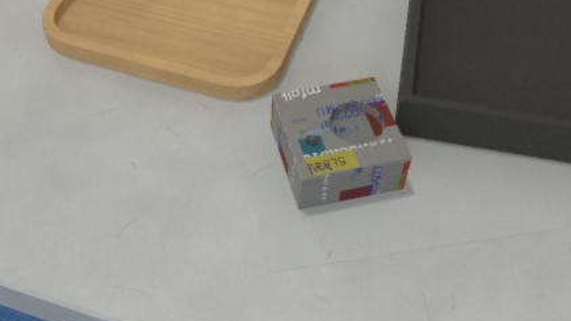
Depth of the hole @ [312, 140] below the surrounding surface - 5 millimeters
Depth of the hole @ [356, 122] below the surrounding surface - 6 millimeters
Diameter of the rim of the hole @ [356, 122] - 30 millimeters
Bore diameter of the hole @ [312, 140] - 8 millimeters
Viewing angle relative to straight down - 37 deg
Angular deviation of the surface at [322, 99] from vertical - 90 deg
